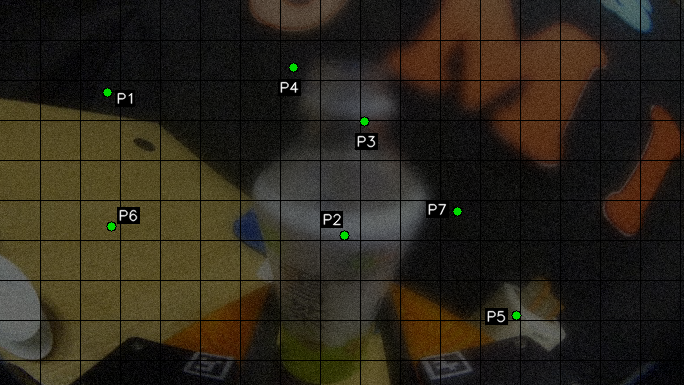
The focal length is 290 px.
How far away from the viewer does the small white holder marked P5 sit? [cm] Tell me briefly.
Estimated at 27.6 centimetres.

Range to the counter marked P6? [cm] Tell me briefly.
It's 24.7 centimetres away.

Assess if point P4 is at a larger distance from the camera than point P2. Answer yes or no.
Yes.

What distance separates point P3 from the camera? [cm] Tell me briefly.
7.7 centimetres from the camera.

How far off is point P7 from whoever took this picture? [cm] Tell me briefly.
It's roughly 43.2 centimetres from the lens.

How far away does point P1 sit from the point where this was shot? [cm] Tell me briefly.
I'd say 48.6 centimetres.

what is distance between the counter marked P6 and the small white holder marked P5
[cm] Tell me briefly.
49.5 centimetres or so.

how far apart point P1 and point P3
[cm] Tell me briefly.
Straight line: 75.8 centimetres.

